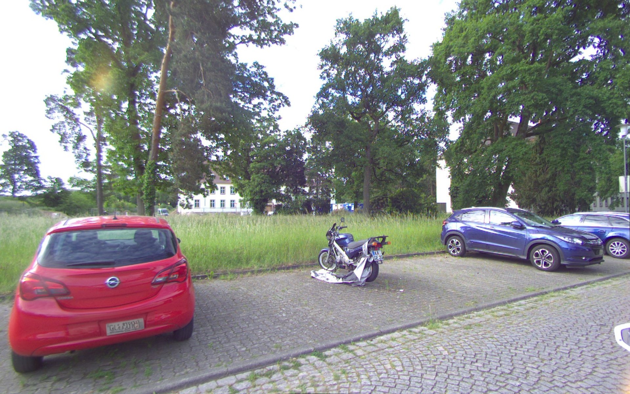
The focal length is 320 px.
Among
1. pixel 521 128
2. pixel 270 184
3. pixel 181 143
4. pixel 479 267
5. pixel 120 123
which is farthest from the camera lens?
pixel 270 184

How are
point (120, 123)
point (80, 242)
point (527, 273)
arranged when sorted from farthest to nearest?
point (120, 123) → point (527, 273) → point (80, 242)

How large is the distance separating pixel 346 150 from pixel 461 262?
62.2 ft

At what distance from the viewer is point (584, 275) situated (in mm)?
7469

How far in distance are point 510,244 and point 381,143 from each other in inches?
628

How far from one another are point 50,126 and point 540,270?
4816 cm

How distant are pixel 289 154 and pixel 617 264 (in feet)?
153

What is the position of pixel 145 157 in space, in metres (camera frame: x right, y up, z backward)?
(-14.35, 3.41, -27.01)

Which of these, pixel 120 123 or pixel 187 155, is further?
pixel 120 123

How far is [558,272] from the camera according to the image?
7.86 metres

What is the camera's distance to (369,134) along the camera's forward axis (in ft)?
92.1

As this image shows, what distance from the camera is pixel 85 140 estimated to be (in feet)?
130

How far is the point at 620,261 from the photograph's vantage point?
30.5ft

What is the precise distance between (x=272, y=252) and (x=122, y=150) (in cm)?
2110

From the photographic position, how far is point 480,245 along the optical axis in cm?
974

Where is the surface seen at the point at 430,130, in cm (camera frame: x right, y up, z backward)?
(804, 469, -2286)

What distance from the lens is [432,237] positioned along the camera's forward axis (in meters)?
12.2

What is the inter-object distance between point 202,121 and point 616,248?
21166mm

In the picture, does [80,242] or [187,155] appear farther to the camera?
[187,155]

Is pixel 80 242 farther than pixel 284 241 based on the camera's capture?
No

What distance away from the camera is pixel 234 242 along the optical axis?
371 inches

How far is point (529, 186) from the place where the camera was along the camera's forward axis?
45.5 meters

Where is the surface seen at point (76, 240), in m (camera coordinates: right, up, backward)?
(-2.58, -0.42, -3.47)
